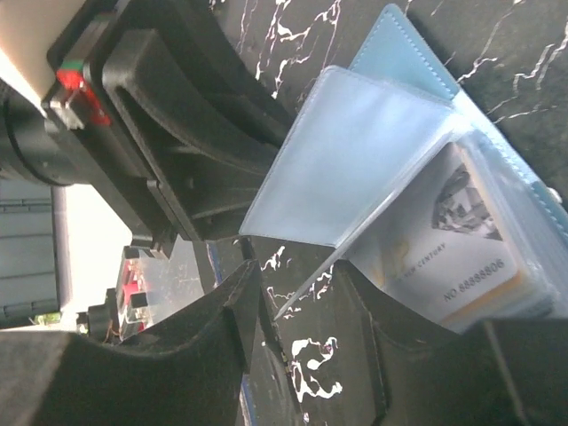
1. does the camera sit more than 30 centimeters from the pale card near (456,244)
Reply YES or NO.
NO
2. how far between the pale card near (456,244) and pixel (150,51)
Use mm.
112 millimeters
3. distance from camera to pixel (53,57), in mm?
115 millimeters
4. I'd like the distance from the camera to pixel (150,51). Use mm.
113 millimeters
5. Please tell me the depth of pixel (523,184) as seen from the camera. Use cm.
12.3 centimeters
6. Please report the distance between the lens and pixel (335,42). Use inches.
8.3 inches
